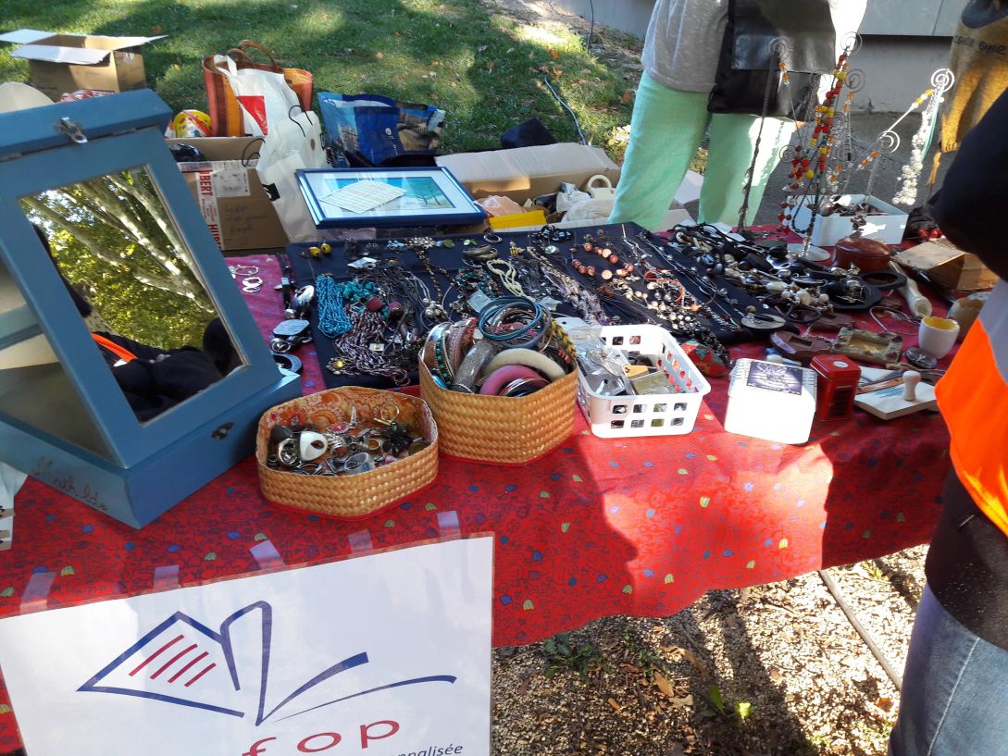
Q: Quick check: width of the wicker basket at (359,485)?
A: Roughly 0.8 feet.
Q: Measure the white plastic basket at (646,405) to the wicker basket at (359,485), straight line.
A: Roughly 1.4 feet.
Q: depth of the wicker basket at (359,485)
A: Roughly 4.5 feet.
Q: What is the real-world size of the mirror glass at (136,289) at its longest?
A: Roughly 1.0 feet.
